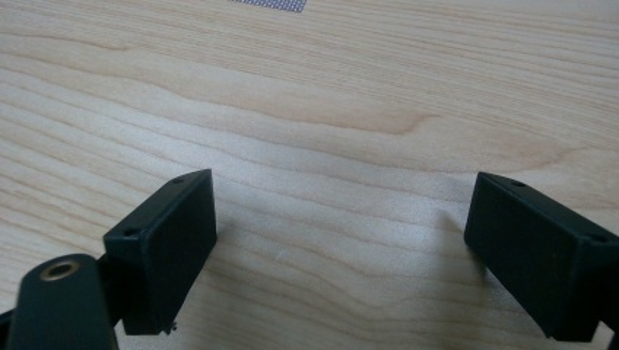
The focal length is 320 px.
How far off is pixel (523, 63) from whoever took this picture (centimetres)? 16.1 cm.
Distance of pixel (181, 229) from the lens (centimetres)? 7.9 cm.
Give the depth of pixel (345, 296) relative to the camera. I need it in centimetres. 12.4 cm.
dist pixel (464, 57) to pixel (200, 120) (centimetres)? 13.9 cm.
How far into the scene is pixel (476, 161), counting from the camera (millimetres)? 142 mm.
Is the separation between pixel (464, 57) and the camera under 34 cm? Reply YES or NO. YES.
